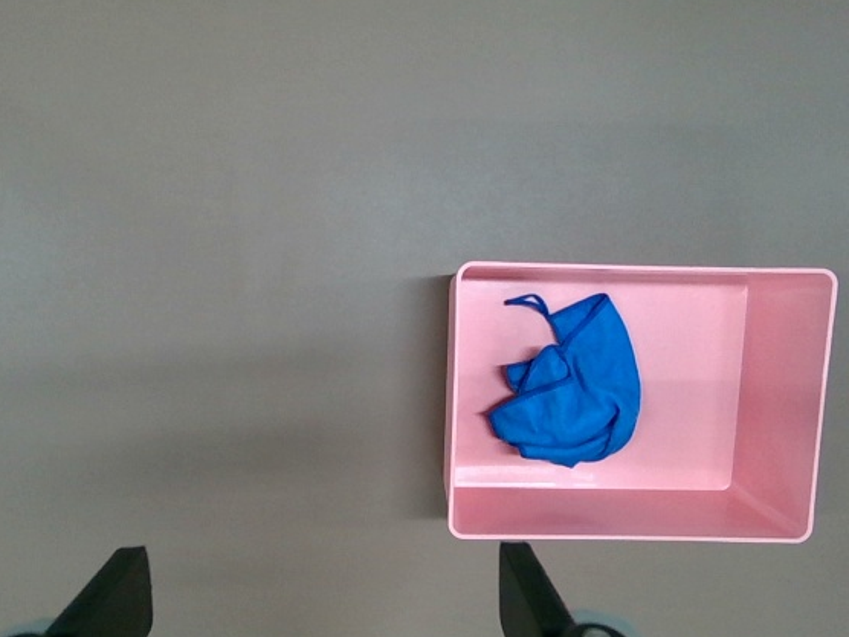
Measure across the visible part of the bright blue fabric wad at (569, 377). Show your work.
True size ~ 16.3 cm
Opposite edges: (556, 463), (581, 301)
Size in the image = sqrt((581 - 556)**2 + (463 - 301)**2) = 164 px
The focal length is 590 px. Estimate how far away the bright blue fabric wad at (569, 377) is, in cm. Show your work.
Distance from the camera = focal length * true size / size in the image = 590 * 16.3 / 164 = 58.6 cm
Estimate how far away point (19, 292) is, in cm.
60.0
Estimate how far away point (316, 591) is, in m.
0.635
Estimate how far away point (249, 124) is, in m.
0.581
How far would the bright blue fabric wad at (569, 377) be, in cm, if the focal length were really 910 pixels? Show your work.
Distance from the camera = focal length * true size / size in the image = 910 * 16.3 / 164 = 90.4 cm
